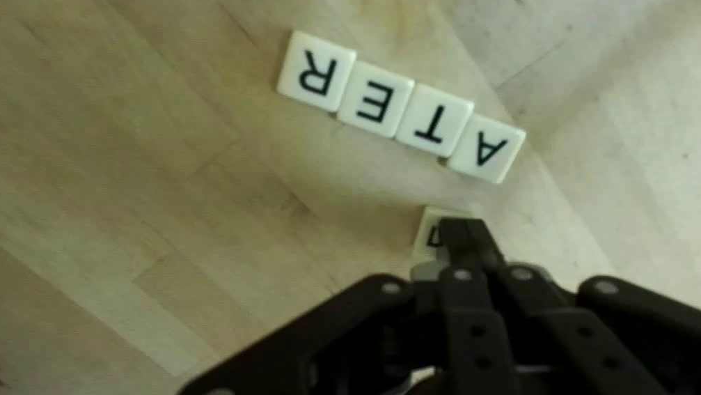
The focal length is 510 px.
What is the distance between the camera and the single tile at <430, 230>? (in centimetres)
17.5 cm

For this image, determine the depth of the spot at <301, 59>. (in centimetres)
14.5 cm

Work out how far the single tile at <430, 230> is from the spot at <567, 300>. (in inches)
2.4 in

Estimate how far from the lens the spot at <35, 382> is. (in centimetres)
21.3 cm

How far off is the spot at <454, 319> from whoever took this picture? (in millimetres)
100 mm

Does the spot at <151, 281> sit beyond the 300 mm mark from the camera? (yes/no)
no

